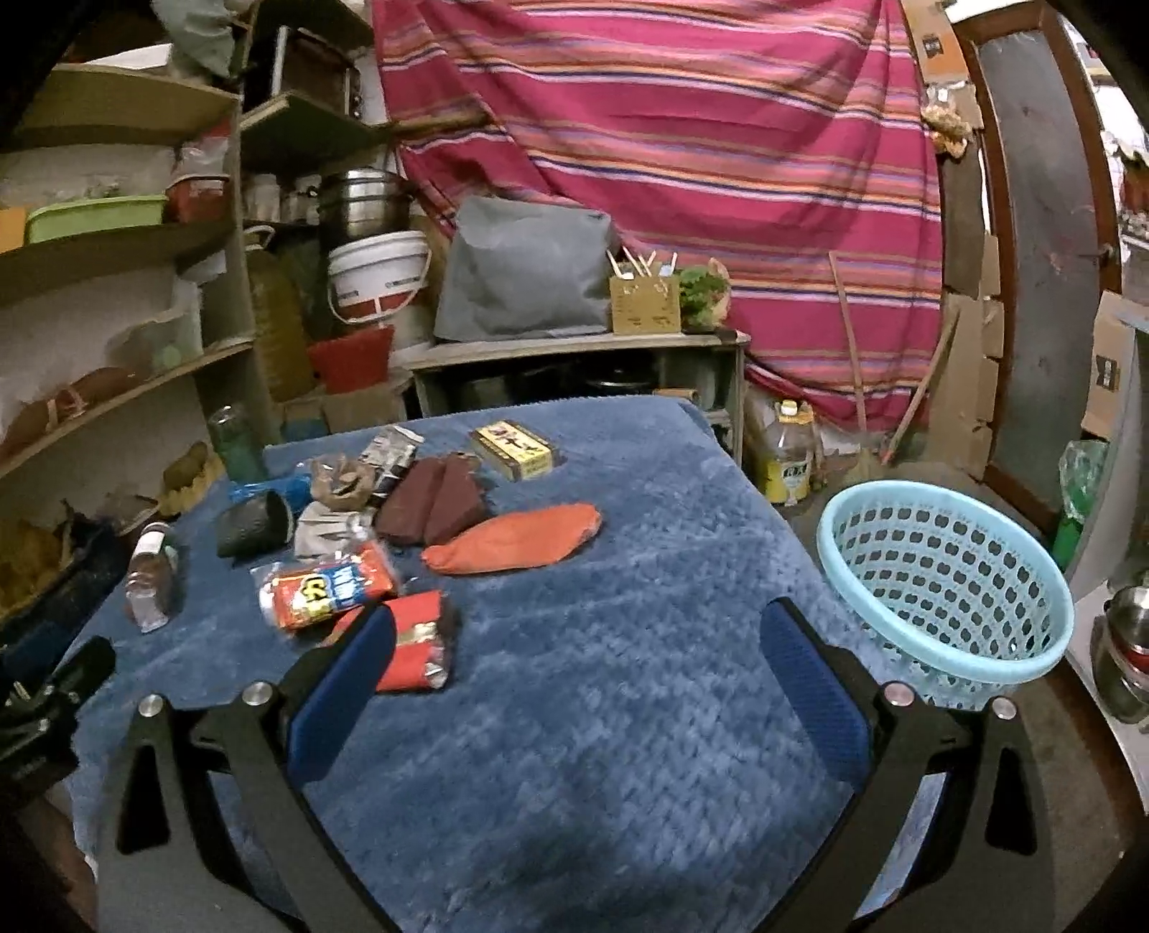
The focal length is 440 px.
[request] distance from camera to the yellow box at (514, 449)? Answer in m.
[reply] Roughly 0.470 meters.
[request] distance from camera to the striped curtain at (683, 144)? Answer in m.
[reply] Roughly 1.008 meters.
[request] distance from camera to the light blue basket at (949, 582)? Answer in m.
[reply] Roughly 0.325 meters.
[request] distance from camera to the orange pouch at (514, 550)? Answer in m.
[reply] Roughly 0.320 meters.
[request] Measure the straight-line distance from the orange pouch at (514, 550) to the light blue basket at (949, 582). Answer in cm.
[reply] Roughly 43.4 centimeters.
